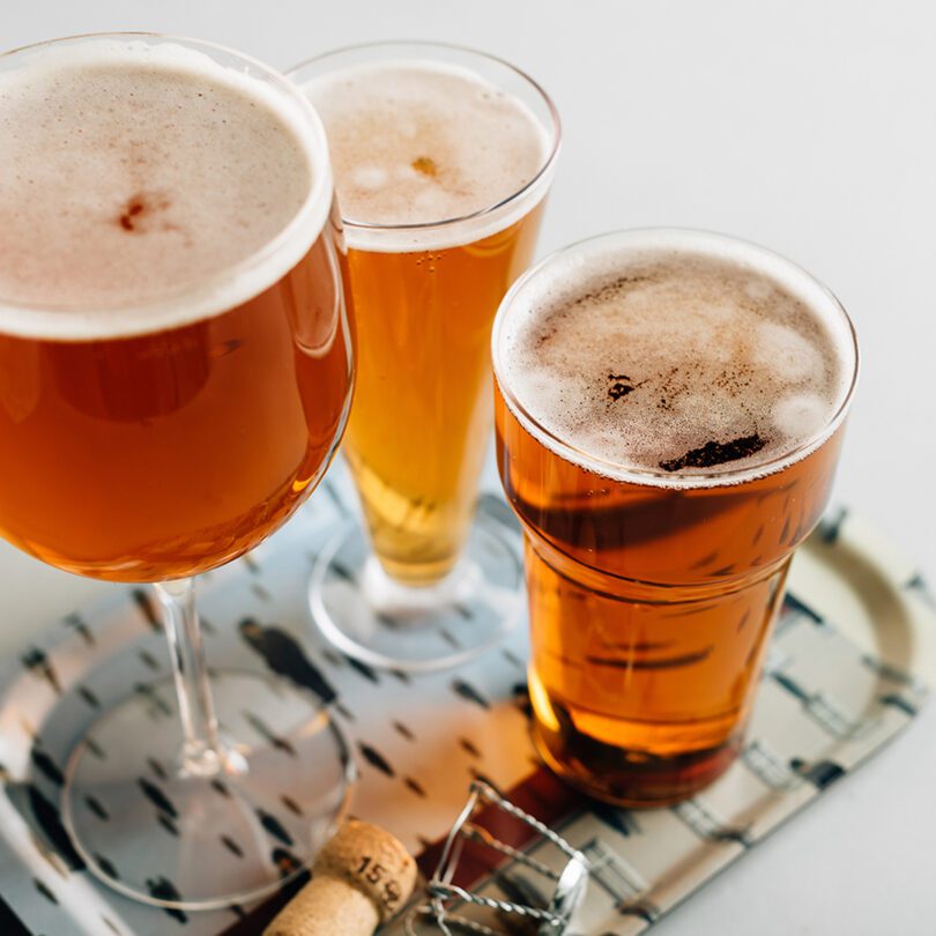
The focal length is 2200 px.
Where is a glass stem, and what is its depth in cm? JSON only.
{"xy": [191, 678], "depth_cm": 58.7}
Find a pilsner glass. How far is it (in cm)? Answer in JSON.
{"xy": [428, 334], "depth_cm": 58.1}
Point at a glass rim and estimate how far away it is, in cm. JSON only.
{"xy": [651, 473], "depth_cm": 49.9}
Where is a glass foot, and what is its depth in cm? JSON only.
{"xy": [208, 812], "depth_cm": 59.6}
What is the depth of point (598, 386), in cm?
52.7
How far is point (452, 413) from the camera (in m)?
0.610
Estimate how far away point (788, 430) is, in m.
0.515
